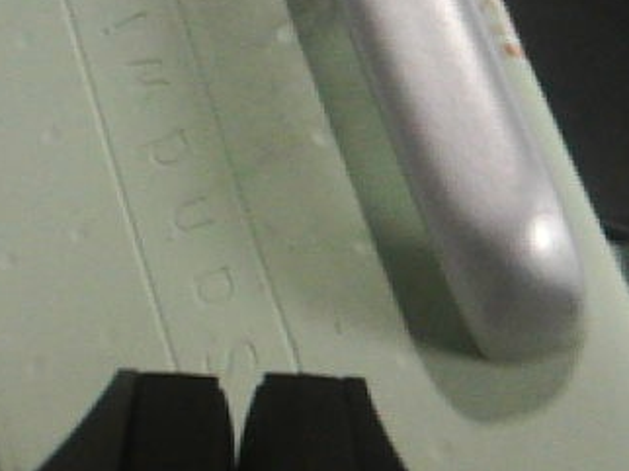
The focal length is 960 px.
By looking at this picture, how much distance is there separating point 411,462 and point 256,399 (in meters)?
0.085

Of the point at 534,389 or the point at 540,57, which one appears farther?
the point at 540,57

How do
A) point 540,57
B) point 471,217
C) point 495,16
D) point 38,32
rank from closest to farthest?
point 471,217 → point 495,16 → point 38,32 → point 540,57

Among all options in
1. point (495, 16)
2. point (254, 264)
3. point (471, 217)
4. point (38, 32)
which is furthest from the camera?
point (38, 32)

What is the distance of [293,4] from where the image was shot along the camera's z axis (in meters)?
0.212

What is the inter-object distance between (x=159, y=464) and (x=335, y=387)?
25 millimetres

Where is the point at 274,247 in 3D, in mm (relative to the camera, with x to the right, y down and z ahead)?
(-9, 3, 204)

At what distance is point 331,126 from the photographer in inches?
8.08

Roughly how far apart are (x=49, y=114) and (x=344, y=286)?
8.4cm

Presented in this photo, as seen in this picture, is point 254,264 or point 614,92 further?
point 614,92

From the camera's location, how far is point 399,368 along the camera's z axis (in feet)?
0.632

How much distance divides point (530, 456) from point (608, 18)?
0.865 feet

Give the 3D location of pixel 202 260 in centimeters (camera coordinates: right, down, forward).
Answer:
(-2.5, 0.6, 20.9)

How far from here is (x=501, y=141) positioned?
0.164m

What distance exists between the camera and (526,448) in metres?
0.185

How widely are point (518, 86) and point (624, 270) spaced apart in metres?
0.189

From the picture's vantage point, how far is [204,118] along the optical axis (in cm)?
21.4

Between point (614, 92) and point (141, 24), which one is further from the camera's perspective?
point (614, 92)

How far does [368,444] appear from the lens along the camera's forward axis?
0.102 metres

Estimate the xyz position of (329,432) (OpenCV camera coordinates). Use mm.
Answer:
(2, 21, 102)

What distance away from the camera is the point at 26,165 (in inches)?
8.84

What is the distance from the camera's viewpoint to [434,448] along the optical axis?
0.189m
